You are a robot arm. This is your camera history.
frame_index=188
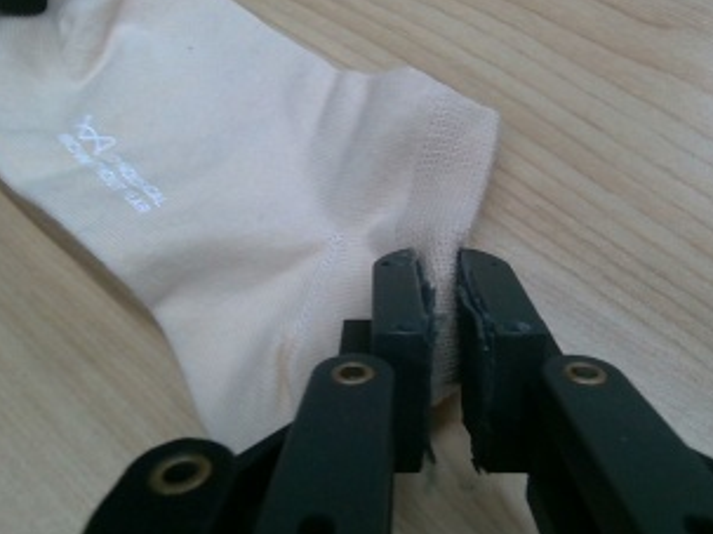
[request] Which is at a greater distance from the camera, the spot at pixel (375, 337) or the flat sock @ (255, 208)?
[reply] the flat sock @ (255, 208)
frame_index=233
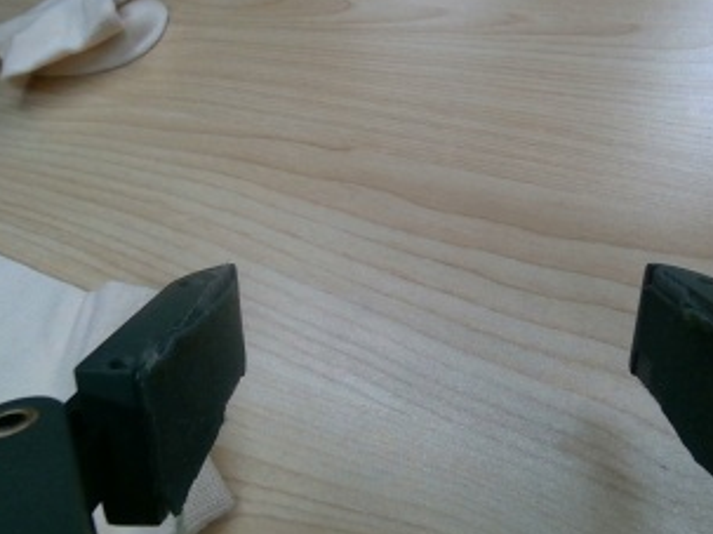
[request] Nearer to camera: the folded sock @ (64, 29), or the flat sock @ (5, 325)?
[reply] the flat sock
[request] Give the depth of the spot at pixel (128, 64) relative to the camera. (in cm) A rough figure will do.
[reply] about 27 cm
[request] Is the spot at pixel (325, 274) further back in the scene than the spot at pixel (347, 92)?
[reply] no
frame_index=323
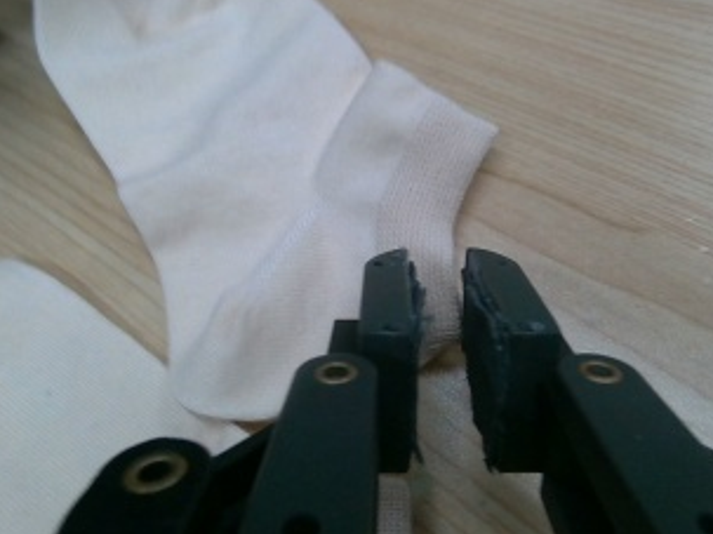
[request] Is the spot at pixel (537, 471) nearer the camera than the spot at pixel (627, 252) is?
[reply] yes
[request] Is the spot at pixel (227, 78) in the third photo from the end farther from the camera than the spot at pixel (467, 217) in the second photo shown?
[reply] no
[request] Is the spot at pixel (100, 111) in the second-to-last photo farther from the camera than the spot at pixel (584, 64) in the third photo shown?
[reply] yes
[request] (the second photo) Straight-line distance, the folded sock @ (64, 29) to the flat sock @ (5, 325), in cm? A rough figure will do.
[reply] about 16 cm
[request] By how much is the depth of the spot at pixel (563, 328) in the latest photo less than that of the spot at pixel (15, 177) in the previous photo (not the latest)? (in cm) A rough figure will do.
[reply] 12 cm
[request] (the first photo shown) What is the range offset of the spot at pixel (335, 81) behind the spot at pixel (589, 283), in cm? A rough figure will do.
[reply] about 2 cm
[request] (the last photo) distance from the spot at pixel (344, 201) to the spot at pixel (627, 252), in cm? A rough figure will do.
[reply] about 7 cm
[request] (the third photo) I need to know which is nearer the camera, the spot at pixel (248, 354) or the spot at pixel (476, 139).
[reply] the spot at pixel (248, 354)
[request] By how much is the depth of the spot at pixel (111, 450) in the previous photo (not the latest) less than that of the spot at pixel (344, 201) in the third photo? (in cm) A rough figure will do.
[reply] 4 cm
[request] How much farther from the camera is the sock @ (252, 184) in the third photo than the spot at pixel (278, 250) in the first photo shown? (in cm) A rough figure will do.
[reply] 2 cm
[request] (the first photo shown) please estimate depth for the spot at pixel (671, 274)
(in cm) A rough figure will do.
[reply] about 11 cm
